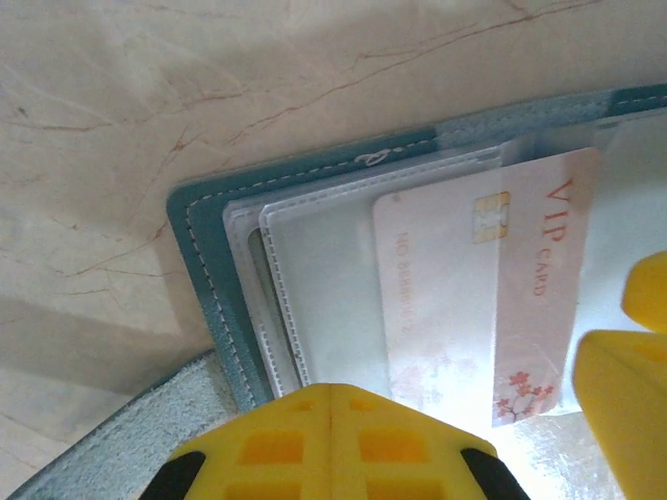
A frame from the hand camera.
The range from the camera to the spot at 476,159 is nine centimetres.
The distance from the camera to the spot at 280,90 comes out to eight centimetres.
The spot at 406,150 appears at a camera distance of nine centimetres.
The depth of the spot at 24,318 is eight centimetres.
